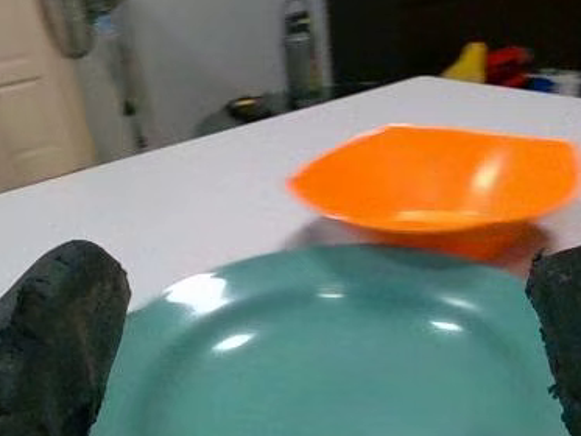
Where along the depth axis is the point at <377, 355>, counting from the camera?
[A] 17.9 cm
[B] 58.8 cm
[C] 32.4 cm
[C]
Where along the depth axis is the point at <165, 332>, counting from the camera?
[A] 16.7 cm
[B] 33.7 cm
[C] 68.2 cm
[B]
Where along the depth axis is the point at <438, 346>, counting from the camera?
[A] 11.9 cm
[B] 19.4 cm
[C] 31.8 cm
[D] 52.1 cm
[C]
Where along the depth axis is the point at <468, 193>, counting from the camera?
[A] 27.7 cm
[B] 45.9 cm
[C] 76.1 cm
[B]
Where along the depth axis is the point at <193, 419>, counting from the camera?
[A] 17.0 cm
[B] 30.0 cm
[B]
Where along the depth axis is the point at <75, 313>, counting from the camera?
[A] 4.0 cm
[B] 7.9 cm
[B]
